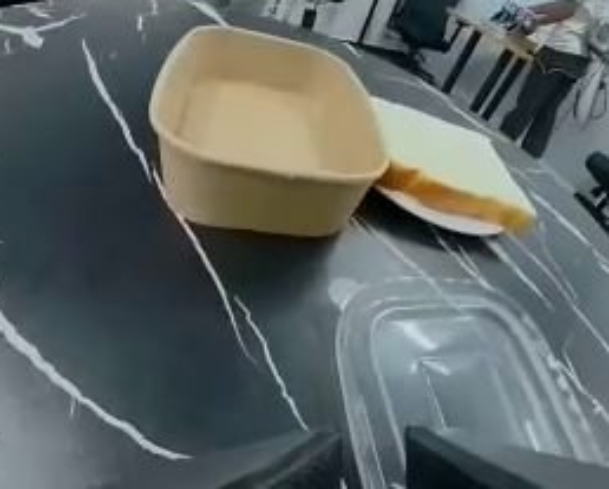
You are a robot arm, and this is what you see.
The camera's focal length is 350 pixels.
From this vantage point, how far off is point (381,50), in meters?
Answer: About 3.042 m.
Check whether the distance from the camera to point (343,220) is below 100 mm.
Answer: No
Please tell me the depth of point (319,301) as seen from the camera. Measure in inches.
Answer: 6.2 in from the camera.
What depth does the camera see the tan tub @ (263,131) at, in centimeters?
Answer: It's 23.7 cm away.
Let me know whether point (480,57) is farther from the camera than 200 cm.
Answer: Yes
